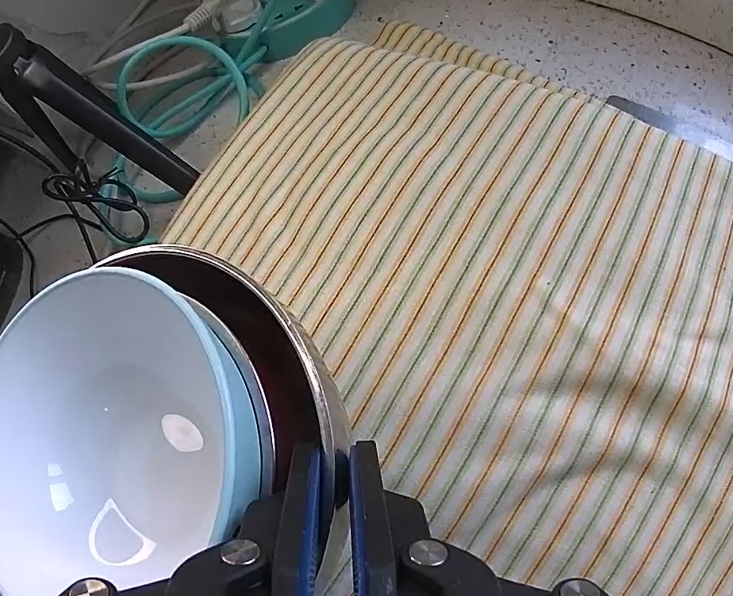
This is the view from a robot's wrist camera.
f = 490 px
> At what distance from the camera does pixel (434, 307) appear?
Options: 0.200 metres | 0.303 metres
0.200 metres
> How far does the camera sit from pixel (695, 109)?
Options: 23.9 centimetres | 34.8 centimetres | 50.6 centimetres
23.9 centimetres
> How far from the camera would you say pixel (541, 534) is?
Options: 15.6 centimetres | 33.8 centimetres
15.6 centimetres
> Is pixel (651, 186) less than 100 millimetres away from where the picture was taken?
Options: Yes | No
No
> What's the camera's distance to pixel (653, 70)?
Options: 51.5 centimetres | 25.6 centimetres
25.6 centimetres
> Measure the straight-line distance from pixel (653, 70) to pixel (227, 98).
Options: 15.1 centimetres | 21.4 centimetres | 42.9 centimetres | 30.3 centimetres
30.3 centimetres
